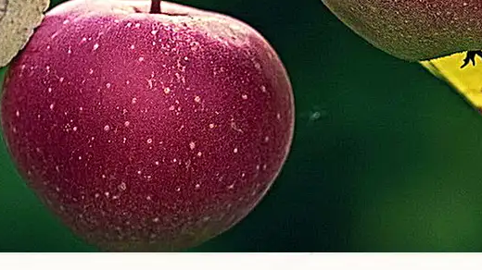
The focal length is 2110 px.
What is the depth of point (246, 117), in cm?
50.9
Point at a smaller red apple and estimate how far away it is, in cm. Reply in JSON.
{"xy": [145, 122], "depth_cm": 50.2}
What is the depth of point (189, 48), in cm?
50.9
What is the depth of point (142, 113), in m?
0.502
